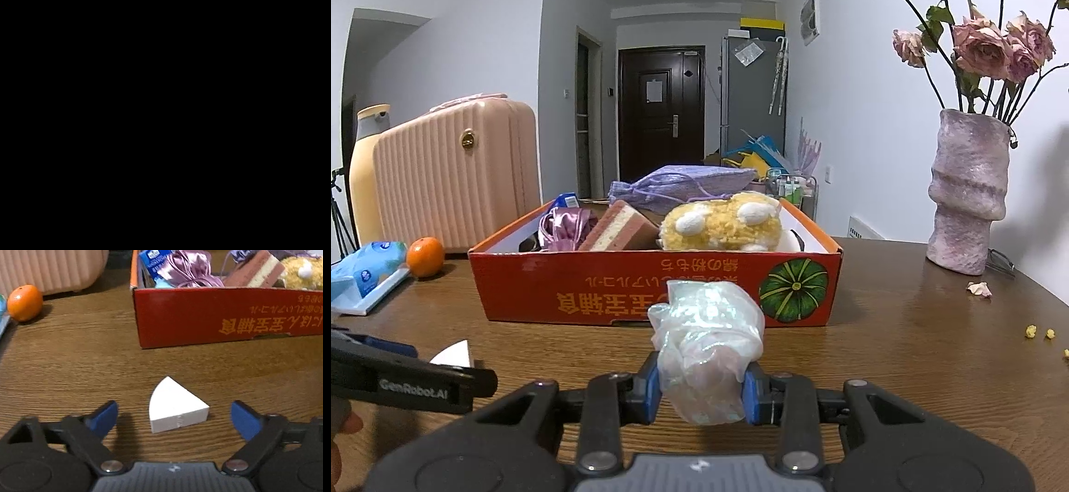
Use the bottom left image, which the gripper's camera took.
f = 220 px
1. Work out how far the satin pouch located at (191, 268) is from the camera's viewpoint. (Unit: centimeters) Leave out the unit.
25
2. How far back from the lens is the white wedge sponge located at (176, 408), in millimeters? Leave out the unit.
150
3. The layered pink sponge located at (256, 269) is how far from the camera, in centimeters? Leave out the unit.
21
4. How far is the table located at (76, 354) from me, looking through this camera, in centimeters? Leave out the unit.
23
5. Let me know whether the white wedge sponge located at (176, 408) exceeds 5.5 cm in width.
nope
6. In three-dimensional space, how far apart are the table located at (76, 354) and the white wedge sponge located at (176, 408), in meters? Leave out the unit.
0.14
